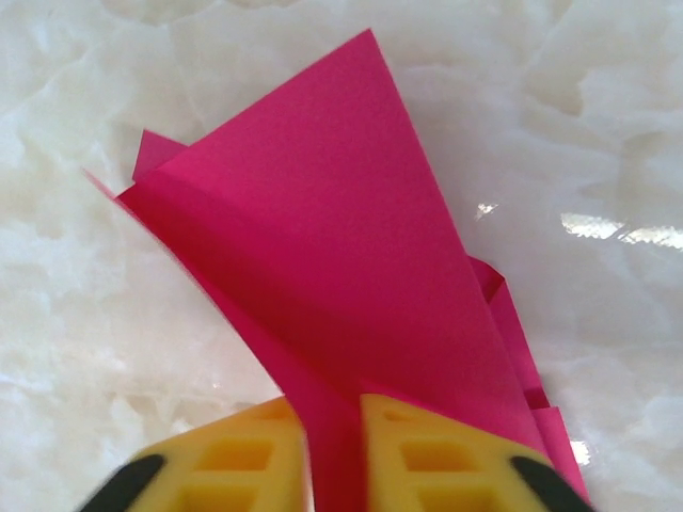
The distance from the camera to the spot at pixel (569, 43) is 9.0 centimeters.
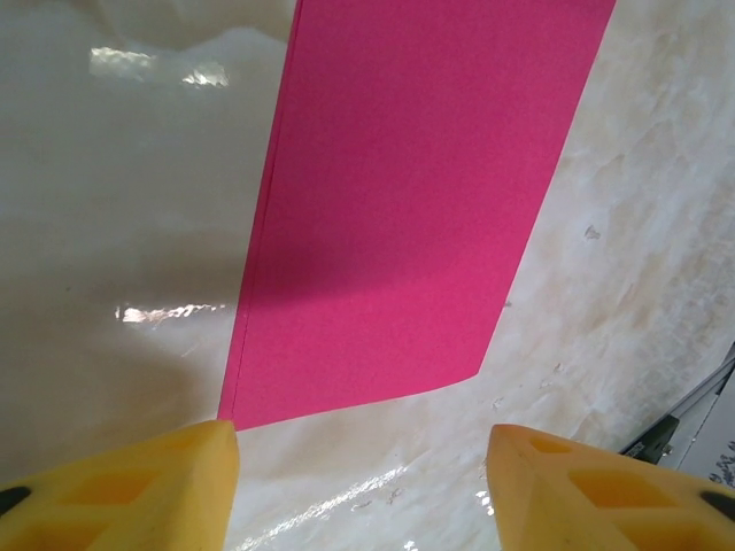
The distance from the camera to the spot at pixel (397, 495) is 16.7 centimeters.
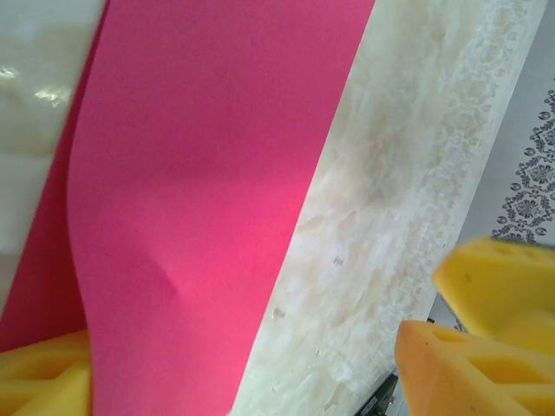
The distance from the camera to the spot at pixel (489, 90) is 36.7 centimeters.
